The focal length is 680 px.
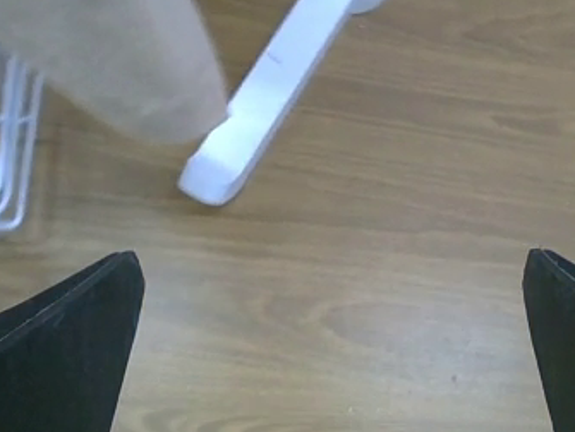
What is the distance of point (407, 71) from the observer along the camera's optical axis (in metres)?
0.429

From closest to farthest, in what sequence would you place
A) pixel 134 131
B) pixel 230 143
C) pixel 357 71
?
pixel 134 131 → pixel 230 143 → pixel 357 71

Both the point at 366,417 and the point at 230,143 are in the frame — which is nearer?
the point at 366,417

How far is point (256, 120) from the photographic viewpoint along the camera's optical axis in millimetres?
398

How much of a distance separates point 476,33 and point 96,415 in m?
0.381

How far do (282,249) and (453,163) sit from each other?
0.389 feet

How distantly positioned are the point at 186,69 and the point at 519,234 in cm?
23.9

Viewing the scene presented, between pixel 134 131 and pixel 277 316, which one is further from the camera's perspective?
pixel 277 316

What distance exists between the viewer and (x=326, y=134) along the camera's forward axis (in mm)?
417

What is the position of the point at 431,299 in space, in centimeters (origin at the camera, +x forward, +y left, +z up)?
(38.8, -8.4, -4.8)

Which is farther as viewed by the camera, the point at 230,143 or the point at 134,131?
the point at 230,143

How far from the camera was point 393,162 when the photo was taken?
0.411m

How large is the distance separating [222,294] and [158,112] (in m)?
0.161

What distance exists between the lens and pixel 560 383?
0.396 ft

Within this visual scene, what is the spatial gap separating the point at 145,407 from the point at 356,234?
150 millimetres

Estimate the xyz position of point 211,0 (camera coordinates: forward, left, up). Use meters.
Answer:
(0.444, 0.049, 0.142)

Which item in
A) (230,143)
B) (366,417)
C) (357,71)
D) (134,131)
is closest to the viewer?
(134,131)

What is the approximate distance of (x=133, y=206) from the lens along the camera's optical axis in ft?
1.328

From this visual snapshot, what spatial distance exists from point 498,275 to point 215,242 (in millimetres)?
167

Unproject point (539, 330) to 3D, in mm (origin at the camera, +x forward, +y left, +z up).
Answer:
(134, -51, -23)

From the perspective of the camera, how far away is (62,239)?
15.74 inches

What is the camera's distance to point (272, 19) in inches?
17.31

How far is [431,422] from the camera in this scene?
36.9 cm
